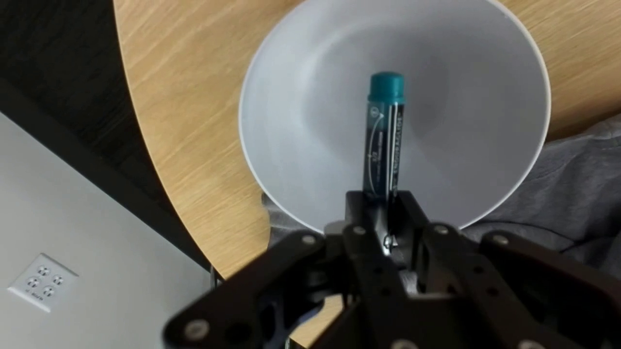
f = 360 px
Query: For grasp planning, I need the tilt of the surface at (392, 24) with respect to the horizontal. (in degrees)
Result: 21
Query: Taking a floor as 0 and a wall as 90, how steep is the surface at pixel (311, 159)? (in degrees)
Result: 65
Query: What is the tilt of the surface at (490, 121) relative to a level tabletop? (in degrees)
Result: 62
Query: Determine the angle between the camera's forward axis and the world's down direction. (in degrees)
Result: 37
